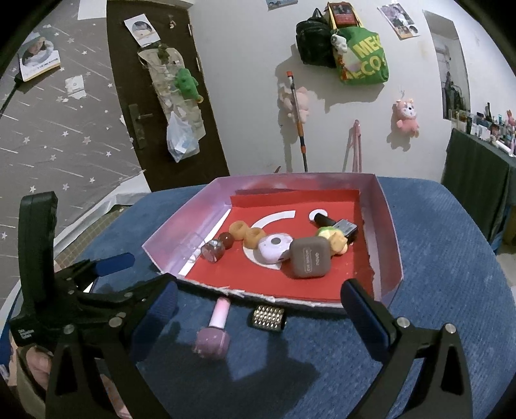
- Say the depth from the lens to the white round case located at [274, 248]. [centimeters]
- Around 26.2 centimeters.
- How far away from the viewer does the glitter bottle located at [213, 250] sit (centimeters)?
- Around 28.7 centimeters.
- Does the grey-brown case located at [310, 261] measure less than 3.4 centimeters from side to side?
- Nope.
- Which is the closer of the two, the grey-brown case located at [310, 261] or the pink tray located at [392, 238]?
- The pink tray.
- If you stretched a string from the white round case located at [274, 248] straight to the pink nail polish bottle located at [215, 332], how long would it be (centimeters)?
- Around 13.2 centimeters.
